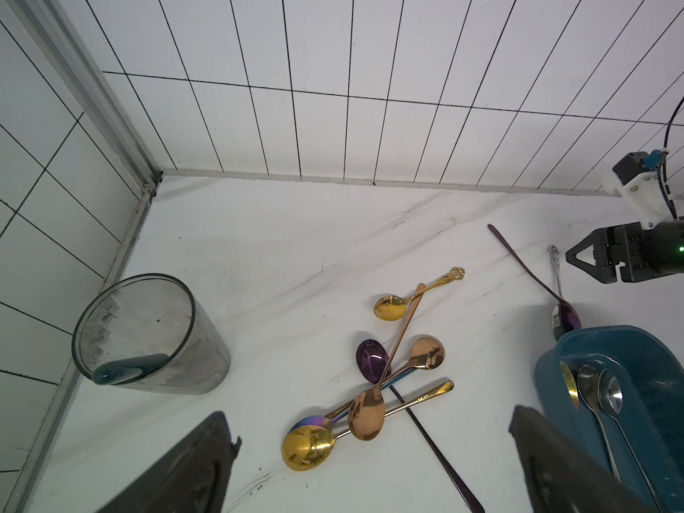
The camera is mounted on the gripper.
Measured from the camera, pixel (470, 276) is 42.2 cm away.
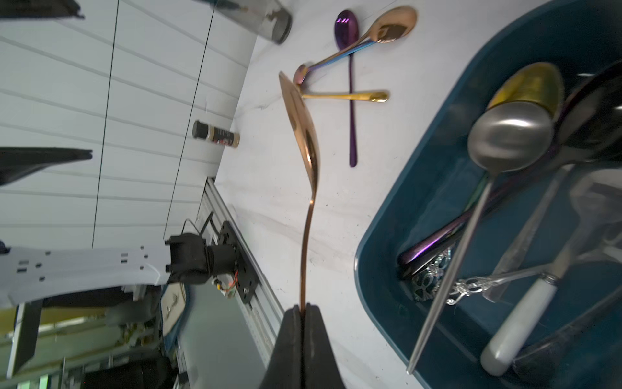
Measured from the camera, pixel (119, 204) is 60.5 cm away.
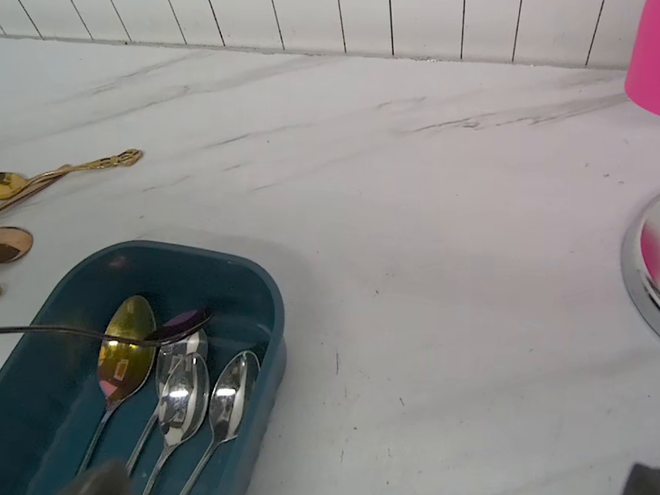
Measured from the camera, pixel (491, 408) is 34.7 cm away.
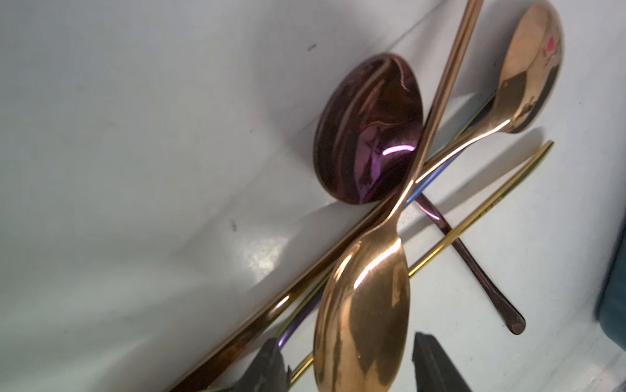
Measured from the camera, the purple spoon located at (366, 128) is 8.1 cm away.
